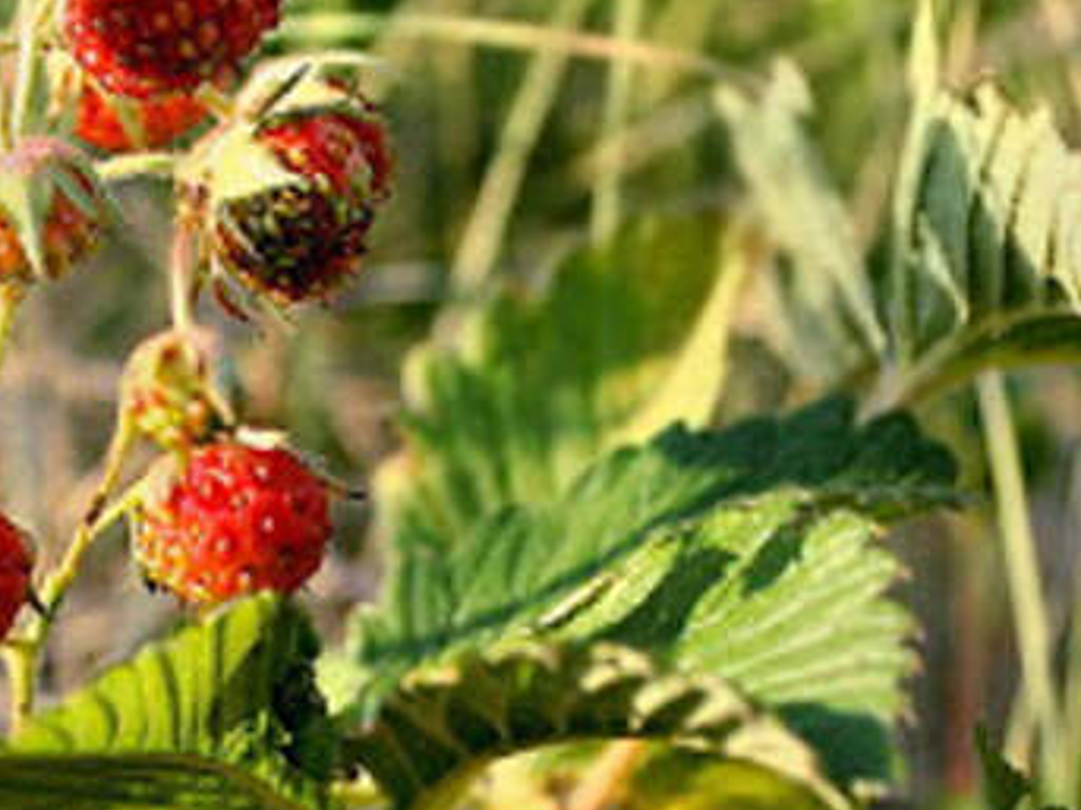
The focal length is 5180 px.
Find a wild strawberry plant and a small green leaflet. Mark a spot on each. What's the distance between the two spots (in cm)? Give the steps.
Wild strawberry plant: pixel (474, 609), depth ≈ 29.1 cm
Small green leaflet: pixel (685, 565), depth ≈ 28.3 cm
Gap in the image plane ≈ 1.1 cm
Depth gap = 29.1 - 28.3 = 0.8 cm
Straight-line distance = √(gap in the image plane² + depth gap²) = √(1.1² + 0.8²) = 1.4 cm
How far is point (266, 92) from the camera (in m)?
0.279
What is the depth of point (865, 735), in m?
0.263
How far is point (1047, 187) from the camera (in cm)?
29.2
